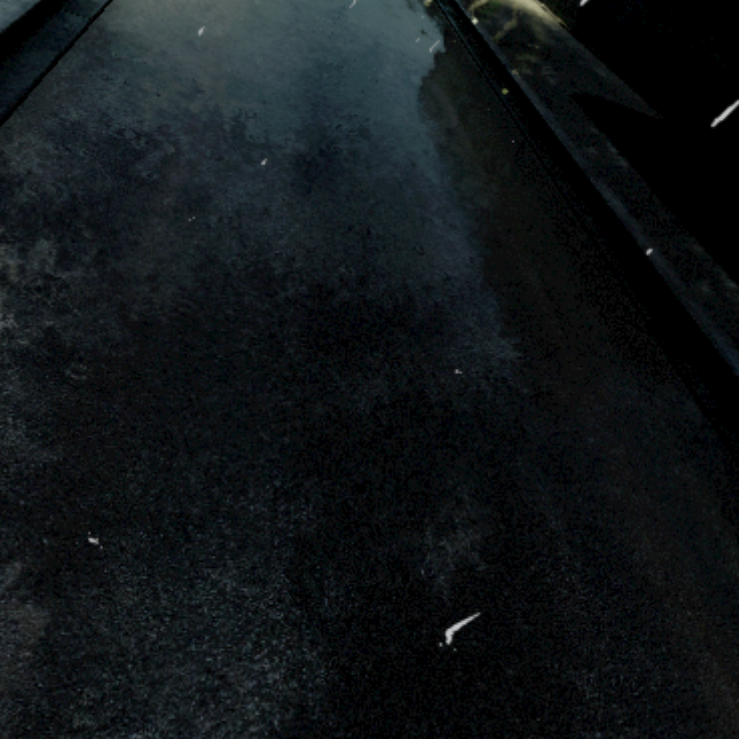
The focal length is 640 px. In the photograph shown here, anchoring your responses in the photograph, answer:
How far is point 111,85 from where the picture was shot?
22.2 feet

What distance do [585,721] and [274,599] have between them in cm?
171

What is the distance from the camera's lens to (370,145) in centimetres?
809

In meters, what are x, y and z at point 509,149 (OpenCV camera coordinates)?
(2.19, -3.46, 10.02)

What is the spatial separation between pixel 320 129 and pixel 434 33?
27.8ft

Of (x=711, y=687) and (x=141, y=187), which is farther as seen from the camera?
(x=141, y=187)

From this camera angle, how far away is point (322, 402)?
4338mm

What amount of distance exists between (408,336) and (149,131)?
3395 mm

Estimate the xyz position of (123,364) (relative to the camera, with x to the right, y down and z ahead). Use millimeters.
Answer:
(-1513, -35, 3972)

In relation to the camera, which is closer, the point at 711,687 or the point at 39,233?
the point at 711,687

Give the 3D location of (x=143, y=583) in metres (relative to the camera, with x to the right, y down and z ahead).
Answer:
(-1.05, 1.00, 3.02)

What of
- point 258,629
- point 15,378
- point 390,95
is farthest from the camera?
point 390,95

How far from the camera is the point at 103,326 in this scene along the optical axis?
13.6ft

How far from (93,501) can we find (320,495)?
1216 mm

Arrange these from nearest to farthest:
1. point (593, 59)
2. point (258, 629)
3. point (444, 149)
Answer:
point (258, 629) < point (444, 149) < point (593, 59)

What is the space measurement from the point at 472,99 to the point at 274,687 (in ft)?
35.8

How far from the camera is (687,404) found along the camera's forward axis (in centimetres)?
606

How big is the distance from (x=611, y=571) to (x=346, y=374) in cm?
219

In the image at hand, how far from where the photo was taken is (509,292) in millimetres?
6471

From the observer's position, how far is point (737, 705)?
3689 millimetres

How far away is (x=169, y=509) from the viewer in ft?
11.0

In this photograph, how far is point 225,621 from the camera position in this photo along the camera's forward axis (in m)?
3.02
